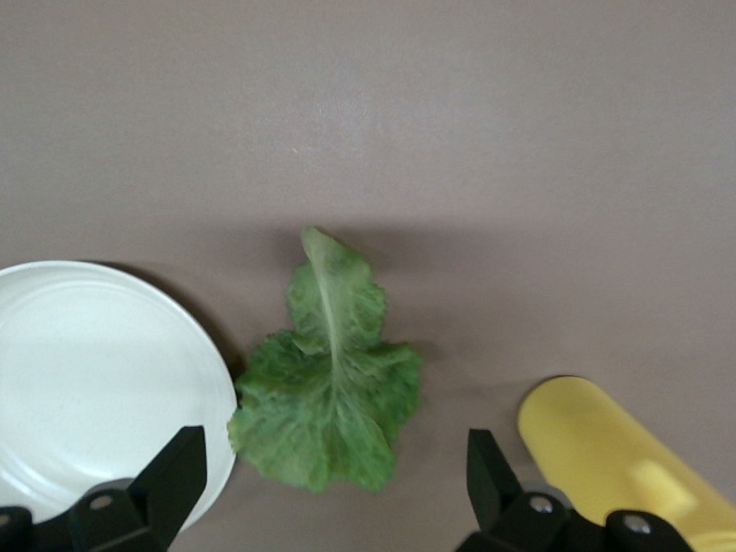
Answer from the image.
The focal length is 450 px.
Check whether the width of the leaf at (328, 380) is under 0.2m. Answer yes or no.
Yes
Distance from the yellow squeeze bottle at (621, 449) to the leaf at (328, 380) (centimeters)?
17cm
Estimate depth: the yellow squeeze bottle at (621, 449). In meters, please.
0.22m
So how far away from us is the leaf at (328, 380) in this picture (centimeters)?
28cm
